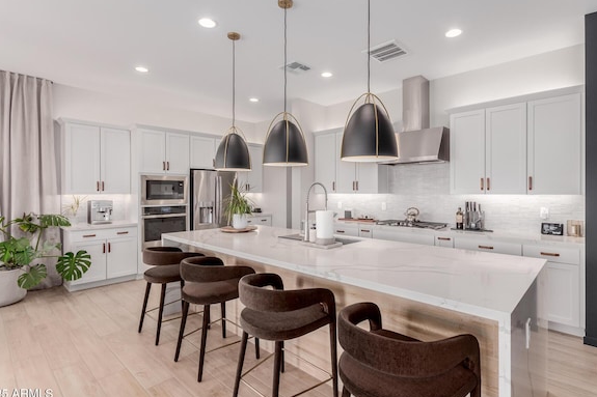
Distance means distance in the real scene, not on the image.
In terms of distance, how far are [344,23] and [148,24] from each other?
1845 millimetres

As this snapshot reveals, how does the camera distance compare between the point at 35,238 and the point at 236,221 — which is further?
the point at 35,238

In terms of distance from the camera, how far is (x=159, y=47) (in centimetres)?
360

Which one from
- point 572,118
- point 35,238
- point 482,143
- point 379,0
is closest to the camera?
point 379,0

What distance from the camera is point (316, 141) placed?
5.64 metres

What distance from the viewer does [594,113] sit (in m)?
2.72

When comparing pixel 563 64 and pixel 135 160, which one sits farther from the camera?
pixel 135 160

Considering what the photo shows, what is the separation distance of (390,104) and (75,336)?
4858 millimetres

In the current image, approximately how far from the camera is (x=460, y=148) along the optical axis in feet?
12.9

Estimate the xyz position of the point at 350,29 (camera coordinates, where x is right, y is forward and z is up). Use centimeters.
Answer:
(51, 314, 166)

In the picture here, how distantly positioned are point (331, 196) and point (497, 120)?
284 cm

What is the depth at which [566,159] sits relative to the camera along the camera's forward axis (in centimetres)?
319

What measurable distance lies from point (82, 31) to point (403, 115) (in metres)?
3.85

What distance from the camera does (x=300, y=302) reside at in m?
1.72

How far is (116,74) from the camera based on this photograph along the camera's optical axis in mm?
4464

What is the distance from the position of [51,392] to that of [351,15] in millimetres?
3697

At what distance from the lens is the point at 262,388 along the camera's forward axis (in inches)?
89.9

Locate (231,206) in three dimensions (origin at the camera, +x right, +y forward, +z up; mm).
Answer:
(-732, 3591, -89)

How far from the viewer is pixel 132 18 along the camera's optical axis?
2.98 meters

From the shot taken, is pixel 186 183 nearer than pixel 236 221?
No

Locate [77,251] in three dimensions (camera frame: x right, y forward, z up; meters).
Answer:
(-2.93, 4.46, -0.70)

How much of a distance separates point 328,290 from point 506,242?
2.44 m

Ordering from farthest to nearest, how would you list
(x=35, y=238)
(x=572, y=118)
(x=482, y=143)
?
(x=35, y=238) → (x=482, y=143) → (x=572, y=118)
